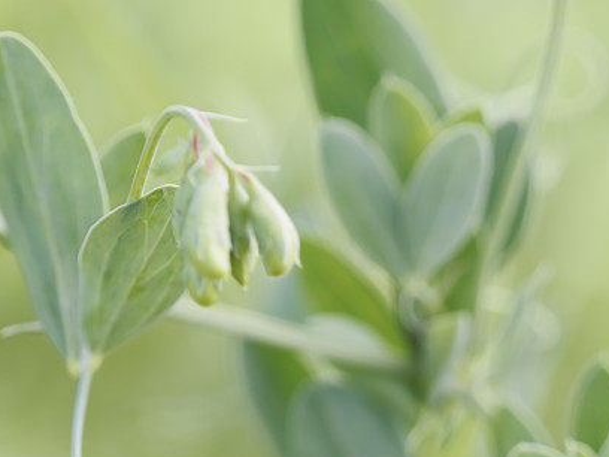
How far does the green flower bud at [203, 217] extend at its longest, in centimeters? 1.1 cm.
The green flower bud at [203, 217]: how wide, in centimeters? 0.5 cm.
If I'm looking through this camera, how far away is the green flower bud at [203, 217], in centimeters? 17.8 cm.
